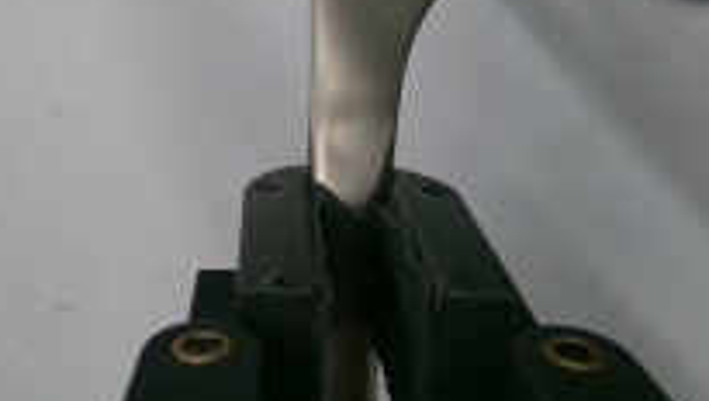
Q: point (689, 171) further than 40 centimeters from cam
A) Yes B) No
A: B
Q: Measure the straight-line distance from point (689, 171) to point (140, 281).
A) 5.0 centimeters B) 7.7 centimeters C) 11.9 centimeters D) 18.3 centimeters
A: C
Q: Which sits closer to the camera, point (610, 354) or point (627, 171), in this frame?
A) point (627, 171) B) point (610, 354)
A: B
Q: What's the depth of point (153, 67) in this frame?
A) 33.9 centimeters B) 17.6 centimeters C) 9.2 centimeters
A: B
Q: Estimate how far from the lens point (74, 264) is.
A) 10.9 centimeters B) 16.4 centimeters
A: B
